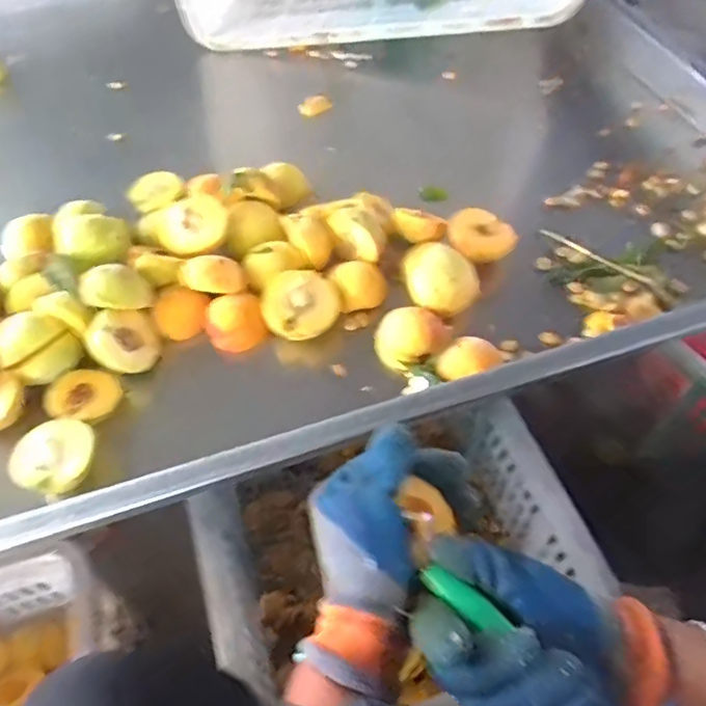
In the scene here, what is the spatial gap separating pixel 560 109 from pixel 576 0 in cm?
13.2

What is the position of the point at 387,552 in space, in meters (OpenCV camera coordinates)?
(0.019, 0.109, 0.323)

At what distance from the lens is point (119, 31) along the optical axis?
107.3cm

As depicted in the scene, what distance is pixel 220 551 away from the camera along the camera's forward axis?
0.592 meters

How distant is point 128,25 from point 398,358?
92.1 centimetres

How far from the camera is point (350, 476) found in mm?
369

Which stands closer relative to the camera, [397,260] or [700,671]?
[700,671]

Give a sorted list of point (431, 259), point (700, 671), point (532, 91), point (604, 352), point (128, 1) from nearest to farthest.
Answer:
point (700, 671) → point (604, 352) → point (431, 259) → point (532, 91) → point (128, 1)

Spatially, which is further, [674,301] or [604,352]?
[674,301]

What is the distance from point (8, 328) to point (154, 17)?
2.640 feet

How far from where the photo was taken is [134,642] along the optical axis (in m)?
0.659

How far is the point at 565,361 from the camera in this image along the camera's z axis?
1.500 feet

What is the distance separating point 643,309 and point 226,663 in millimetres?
489

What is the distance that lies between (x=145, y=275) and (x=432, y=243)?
0.273m

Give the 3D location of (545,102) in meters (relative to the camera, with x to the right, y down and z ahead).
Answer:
(0.257, -0.335, 0.791)

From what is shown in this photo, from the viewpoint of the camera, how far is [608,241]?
2.043ft

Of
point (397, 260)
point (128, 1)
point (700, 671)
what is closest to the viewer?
point (700, 671)

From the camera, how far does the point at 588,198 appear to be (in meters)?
0.620

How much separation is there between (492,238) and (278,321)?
0.225 metres

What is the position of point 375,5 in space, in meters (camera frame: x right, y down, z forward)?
(0.031, -0.484, 0.825)

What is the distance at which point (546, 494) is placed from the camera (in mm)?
602

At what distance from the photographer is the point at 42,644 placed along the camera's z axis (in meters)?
0.646

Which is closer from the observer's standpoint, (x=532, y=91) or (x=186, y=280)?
(x=186, y=280)
